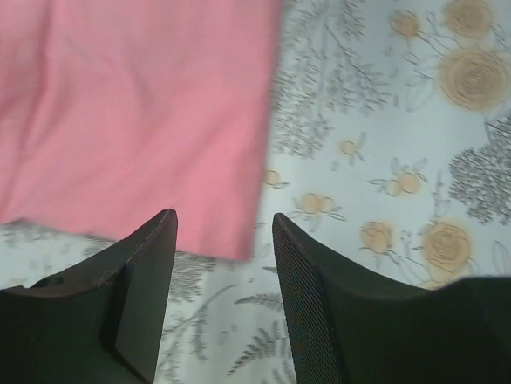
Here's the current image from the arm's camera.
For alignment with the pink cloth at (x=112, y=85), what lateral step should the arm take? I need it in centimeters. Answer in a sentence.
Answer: The left-right offset of the pink cloth at (x=112, y=85) with respect to the end effector is 7.4 cm left.
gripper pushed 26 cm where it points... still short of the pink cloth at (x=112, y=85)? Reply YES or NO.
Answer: NO
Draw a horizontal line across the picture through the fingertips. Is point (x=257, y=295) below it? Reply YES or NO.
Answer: YES.
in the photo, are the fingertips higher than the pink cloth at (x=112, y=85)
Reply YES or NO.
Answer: NO.
